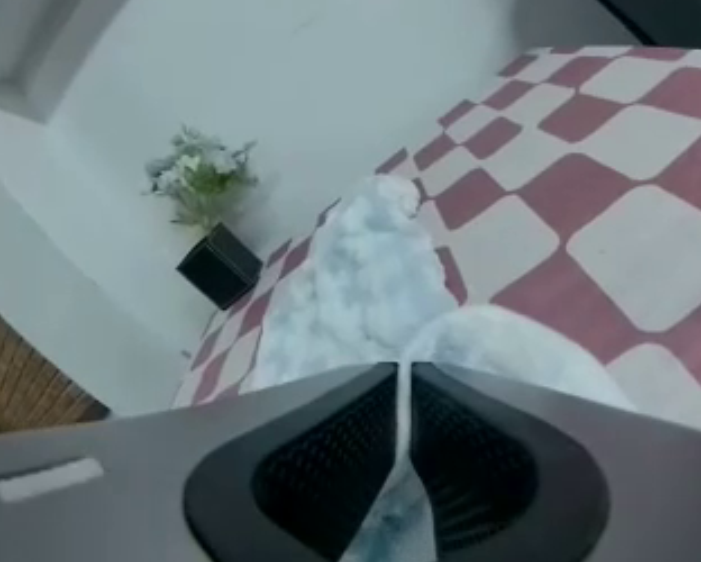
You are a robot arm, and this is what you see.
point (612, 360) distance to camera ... 0.132 meters
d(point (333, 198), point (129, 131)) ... 0.460 meters
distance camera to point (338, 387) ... 0.102 meters
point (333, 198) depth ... 0.684 meters
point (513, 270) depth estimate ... 0.212 meters
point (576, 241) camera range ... 0.183 meters
